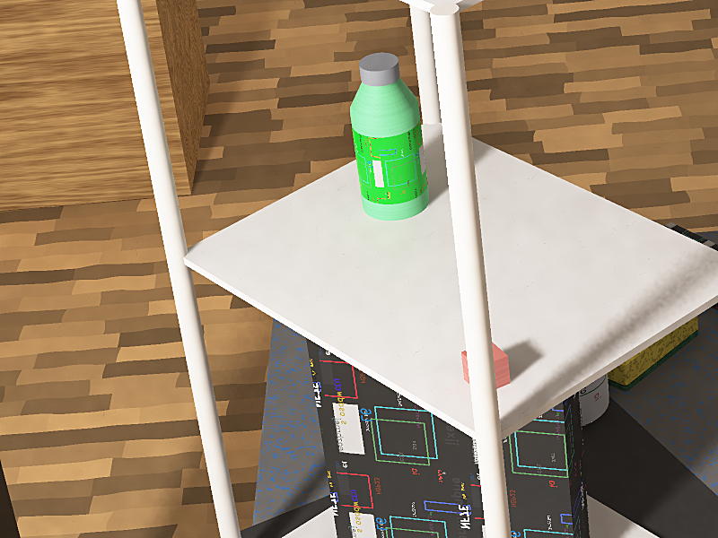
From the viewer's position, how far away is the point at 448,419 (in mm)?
1479

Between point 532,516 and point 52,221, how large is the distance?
6.721 ft

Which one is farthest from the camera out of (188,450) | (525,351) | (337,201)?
(188,450)

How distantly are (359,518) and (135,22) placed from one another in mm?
489

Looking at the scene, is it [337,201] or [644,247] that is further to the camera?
[337,201]

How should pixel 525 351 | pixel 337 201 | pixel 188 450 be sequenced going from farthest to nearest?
pixel 188 450
pixel 337 201
pixel 525 351

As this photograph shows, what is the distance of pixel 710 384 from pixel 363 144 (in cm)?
51.4

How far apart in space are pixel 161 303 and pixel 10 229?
0.39m

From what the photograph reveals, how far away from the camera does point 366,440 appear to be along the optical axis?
1774 mm

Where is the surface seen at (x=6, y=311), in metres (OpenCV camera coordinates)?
(-0.561, 0.068, 3.467)

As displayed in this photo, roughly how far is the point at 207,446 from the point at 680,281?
0.43m

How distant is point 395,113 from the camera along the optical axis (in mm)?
1648

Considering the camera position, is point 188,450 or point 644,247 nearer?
point 644,247

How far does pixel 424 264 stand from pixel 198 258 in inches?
7.00

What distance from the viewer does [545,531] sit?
1774mm

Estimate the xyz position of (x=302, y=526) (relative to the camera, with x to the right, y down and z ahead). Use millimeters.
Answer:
(-49, 225, 1898)

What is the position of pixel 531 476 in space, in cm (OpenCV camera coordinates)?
(13.8, 16.7, 174.6)

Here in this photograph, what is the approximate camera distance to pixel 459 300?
1592 millimetres

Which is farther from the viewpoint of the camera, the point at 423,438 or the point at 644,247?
the point at 423,438

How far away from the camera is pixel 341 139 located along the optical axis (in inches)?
149.95

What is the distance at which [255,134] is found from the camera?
12.665ft

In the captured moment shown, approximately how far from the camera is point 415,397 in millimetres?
1500

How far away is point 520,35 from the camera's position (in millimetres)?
4061
